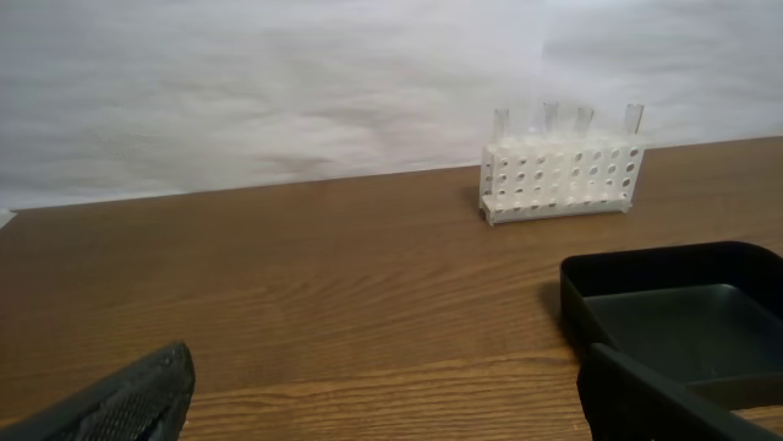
How far does the black tray located at column 678, row 304 sit to either side of the jaws (meters)? Answer in JSON. Positive means right.
=> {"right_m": 0.249}
Let me know the depth of the black tray located at column 678, row 304. Give it in meters. Answer in JSON.
=> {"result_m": 0.341}
